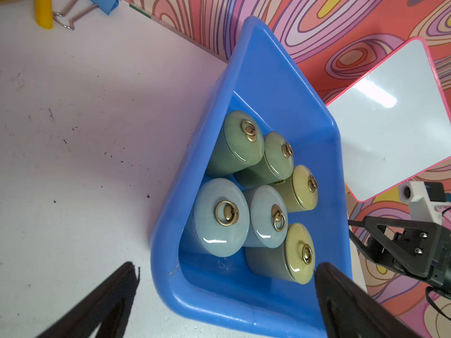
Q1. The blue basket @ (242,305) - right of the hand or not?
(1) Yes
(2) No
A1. (1)

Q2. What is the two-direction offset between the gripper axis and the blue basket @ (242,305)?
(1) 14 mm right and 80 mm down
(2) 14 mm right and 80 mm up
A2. (1)

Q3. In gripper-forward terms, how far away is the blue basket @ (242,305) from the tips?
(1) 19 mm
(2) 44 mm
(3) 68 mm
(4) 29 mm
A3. (4)

